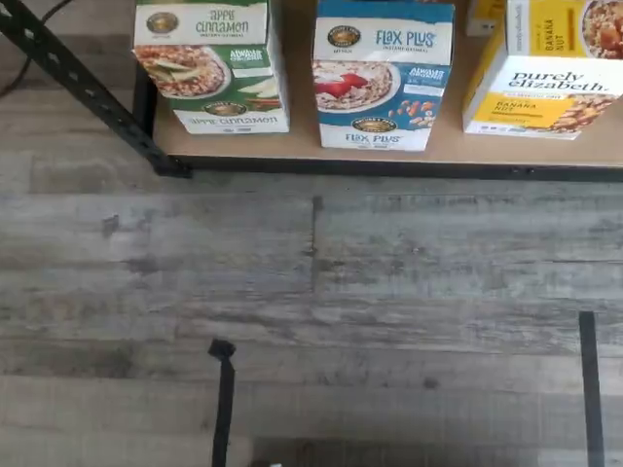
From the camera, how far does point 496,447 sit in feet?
2.402

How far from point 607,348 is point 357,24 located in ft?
1.677

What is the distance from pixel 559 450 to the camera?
2.386ft

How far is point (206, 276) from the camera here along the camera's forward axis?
791 millimetres

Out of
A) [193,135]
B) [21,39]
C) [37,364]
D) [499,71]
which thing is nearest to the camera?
[21,39]

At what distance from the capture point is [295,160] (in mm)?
735

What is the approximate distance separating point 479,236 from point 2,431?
0.681 metres

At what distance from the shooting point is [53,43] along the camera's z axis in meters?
0.489

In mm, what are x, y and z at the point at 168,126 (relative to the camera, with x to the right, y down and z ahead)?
(-190, -147, 741)

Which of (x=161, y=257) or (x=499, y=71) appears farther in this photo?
(x=161, y=257)

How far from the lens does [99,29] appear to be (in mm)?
850

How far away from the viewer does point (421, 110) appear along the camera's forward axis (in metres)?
0.602

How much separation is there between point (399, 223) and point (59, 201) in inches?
18.58

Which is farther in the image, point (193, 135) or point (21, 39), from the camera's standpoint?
point (193, 135)

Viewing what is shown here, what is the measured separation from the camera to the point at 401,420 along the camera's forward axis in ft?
2.442

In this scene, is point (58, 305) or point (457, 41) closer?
point (457, 41)

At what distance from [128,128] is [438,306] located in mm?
434

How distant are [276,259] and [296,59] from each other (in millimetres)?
259

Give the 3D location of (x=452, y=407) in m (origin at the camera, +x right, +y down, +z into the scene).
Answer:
(0.167, 0.205, 0.743)

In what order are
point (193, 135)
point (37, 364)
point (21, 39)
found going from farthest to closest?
point (37, 364)
point (193, 135)
point (21, 39)

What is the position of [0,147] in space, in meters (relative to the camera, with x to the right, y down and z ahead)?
(-0.457, -0.138, 0.845)

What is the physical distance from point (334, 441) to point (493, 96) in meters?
0.454

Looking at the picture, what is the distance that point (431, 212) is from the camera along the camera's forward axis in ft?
2.571
